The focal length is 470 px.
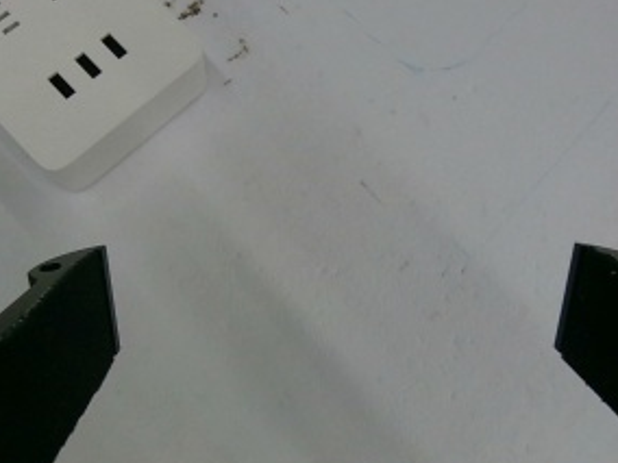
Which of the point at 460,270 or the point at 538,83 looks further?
the point at 538,83

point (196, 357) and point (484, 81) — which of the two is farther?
point (484, 81)

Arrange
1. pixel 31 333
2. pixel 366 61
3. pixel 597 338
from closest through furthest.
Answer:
pixel 31 333, pixel 597 338, pixel 366 61

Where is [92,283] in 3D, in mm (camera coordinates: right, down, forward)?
(-41, 10, 88)

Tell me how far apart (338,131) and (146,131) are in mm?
93

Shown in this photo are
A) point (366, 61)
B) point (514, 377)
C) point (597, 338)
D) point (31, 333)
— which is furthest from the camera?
point (366, 61)

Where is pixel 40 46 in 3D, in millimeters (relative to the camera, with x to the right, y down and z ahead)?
(-113, -78, 193)

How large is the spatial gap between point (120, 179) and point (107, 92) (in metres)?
0.041

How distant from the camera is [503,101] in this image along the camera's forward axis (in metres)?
0.258

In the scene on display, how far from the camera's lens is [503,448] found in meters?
0.220

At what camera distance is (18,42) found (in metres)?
0.192

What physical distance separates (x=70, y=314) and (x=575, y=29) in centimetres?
30.3

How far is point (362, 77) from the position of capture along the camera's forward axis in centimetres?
24.7

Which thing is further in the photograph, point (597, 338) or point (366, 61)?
point (366, 61)

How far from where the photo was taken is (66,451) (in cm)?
18.9

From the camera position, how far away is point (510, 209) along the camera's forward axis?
24.6cm

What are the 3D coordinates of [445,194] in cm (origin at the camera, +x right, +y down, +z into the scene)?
(6.8, -1.9, 24.2)

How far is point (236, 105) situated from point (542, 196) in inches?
6.45

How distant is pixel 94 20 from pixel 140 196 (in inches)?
3.08

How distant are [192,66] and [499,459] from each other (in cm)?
22.4

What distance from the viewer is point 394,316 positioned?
22.5 centimetres

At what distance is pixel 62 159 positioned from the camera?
18.6cm

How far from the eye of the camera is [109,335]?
9.5 centimetres
